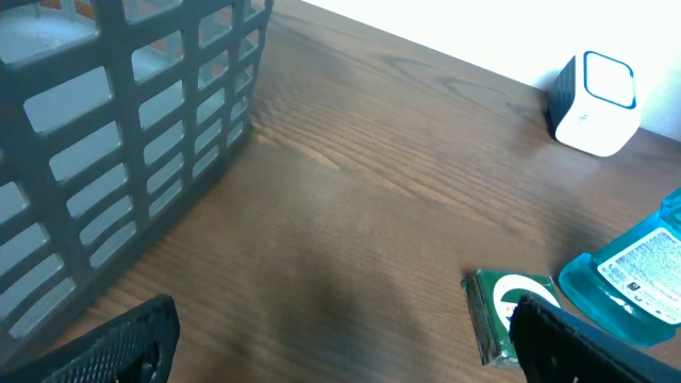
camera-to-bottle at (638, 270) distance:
23.9 centimeters
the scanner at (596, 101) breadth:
12.7 centimeters
